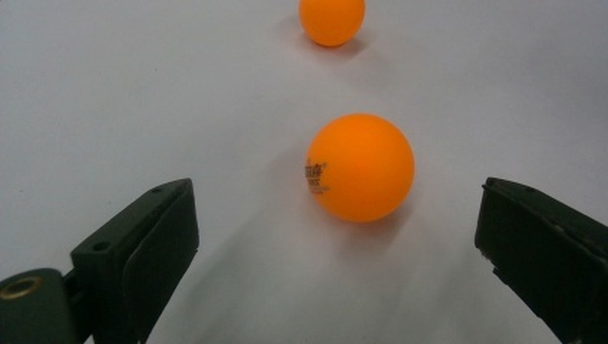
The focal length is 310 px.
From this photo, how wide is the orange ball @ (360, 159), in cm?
roughly 3.7cm
